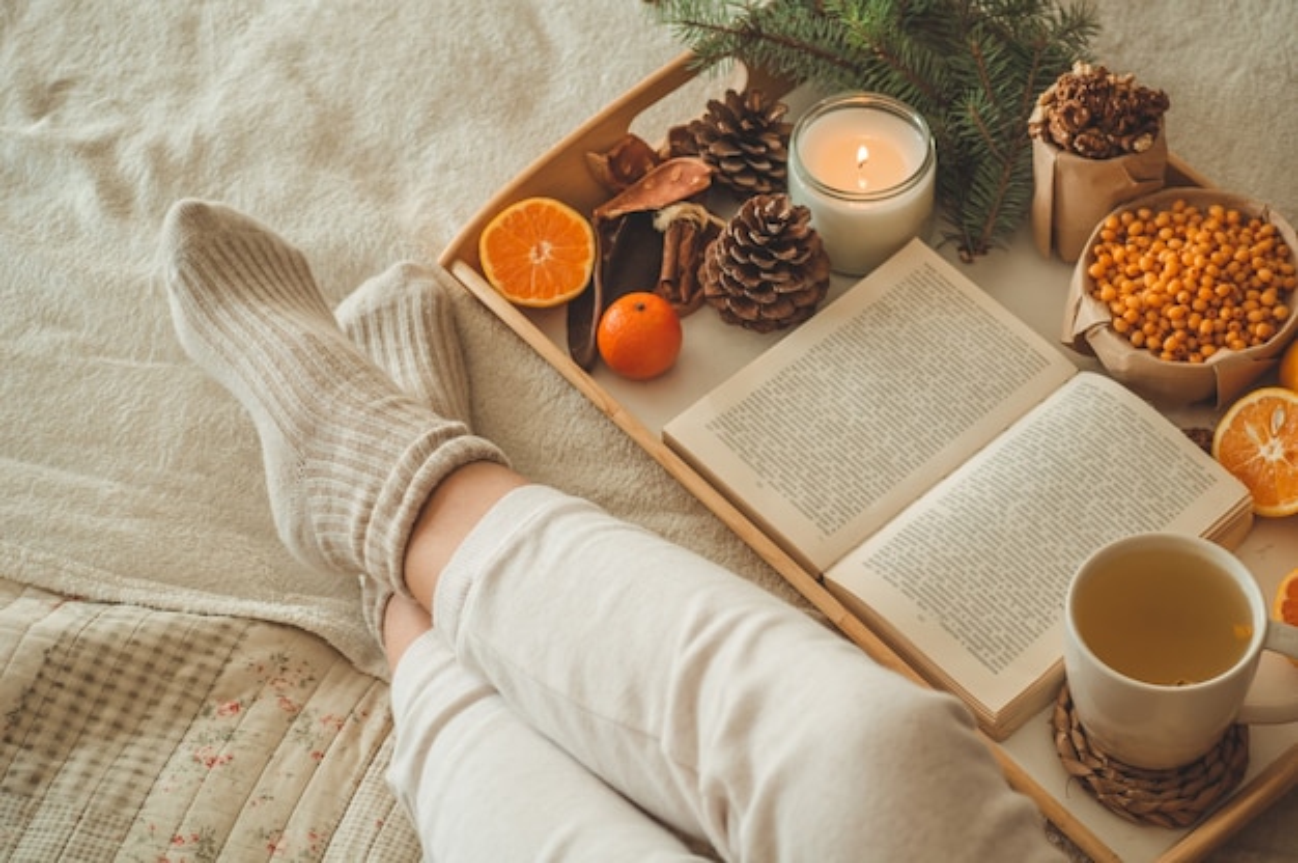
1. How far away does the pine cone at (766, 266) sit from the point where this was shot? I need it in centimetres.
Somewhere near 120.5cm.
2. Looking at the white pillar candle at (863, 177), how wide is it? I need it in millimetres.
About 86mm, judging by the image.
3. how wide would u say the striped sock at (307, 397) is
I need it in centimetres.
My estimate is 7.3cm.
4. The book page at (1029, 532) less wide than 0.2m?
Yep.
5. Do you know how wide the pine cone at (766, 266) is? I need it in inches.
Close to 2.8in.
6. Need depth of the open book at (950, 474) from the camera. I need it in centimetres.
The camera is 117.4cm from the open book at (950, 474).
